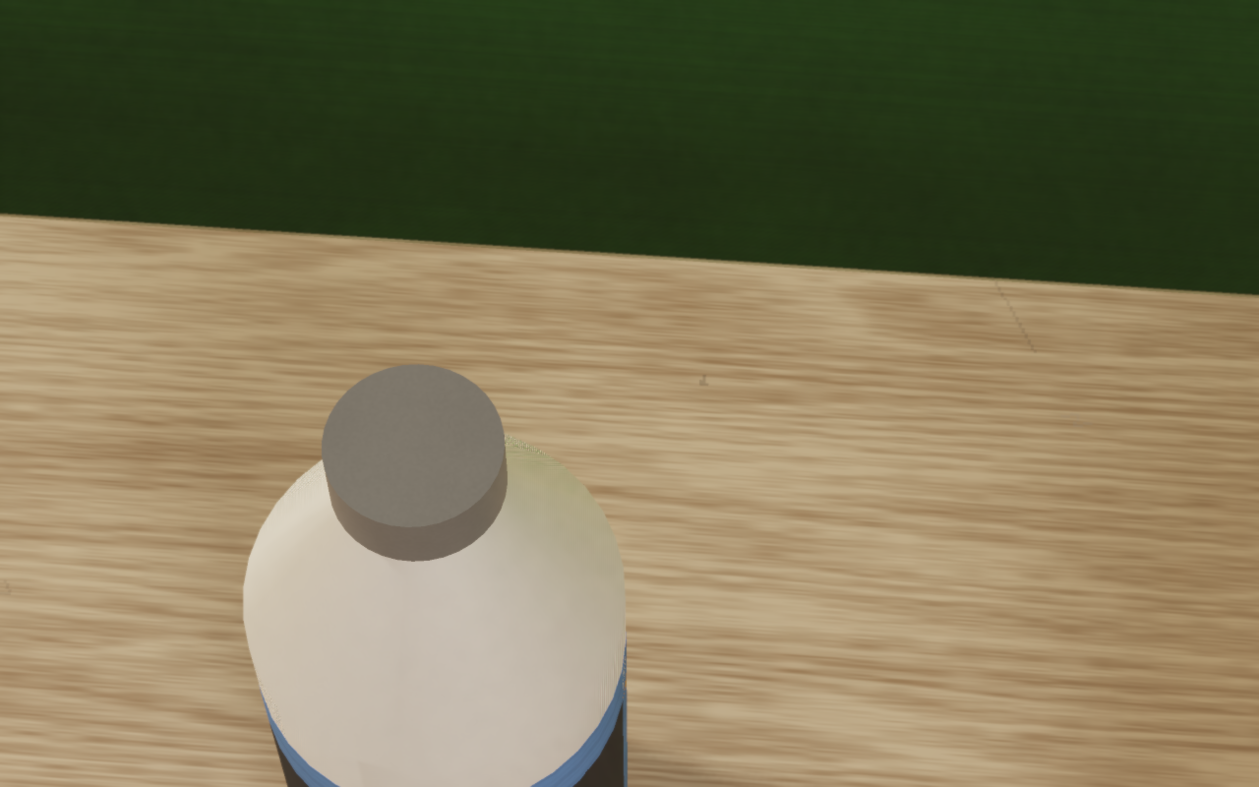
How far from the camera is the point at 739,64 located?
0.983 meters

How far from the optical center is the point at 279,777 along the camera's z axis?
675 millimetres

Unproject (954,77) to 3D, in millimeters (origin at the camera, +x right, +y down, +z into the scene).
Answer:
(104, -101, 980)

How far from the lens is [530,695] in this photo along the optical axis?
53.1 centimetres

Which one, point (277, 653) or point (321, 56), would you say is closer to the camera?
point (277, 653)

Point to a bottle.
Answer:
(438,603)

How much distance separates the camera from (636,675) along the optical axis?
687mm

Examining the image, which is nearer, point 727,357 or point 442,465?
point 442,465

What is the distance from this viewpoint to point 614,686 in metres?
0.558

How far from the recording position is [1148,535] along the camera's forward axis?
70.3 cm

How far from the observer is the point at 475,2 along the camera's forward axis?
96.4 centimetres

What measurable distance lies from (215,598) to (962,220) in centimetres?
43.0

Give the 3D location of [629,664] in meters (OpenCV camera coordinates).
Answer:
(0.000, 0.061, 0.688)

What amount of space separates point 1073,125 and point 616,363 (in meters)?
0.322

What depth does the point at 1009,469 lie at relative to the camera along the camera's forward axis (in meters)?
0.711

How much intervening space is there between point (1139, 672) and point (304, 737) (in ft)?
0.739

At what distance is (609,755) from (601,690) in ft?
0.120

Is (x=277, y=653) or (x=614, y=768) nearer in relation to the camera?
(x=277, y=653)
